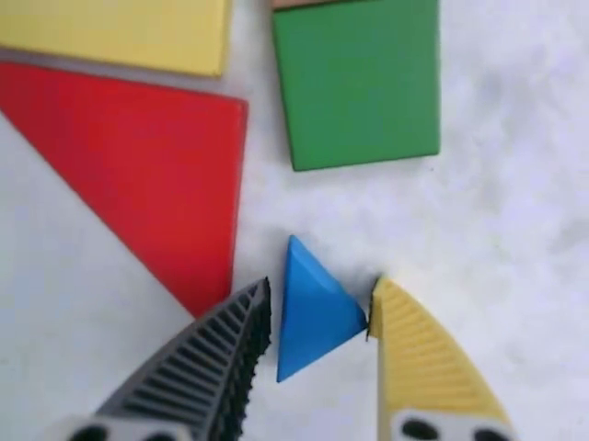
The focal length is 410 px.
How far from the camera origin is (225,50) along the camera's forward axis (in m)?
0.10

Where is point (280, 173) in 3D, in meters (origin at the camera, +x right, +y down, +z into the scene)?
(-0.004, -0.013, 0.113)

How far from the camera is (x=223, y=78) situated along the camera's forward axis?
105 millimetres

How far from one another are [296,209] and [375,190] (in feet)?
0.07

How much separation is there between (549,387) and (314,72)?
0.12 metres

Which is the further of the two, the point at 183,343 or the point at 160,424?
the point at 183,343

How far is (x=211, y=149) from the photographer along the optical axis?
10.5 centimetres

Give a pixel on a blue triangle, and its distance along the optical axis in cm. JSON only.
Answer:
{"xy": [313, 308], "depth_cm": 11.4}

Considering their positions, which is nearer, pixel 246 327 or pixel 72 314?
pixel 246 327

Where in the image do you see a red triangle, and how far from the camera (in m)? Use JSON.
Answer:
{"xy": [139, 175], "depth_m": 0.110}

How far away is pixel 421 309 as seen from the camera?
10.7cm

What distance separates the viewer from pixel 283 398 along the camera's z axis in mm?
140

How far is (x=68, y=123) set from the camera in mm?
106

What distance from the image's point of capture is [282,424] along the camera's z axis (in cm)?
14.5

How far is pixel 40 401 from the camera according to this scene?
0.489 ft

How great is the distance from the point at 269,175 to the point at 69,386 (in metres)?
0.10

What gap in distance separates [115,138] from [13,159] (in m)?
0.03

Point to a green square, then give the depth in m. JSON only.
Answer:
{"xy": [359, 83], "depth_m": 0.093}

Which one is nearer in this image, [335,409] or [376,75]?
[376,75]

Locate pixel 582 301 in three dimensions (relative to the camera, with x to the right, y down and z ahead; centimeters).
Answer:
(8.3, 2.3, 12.0)
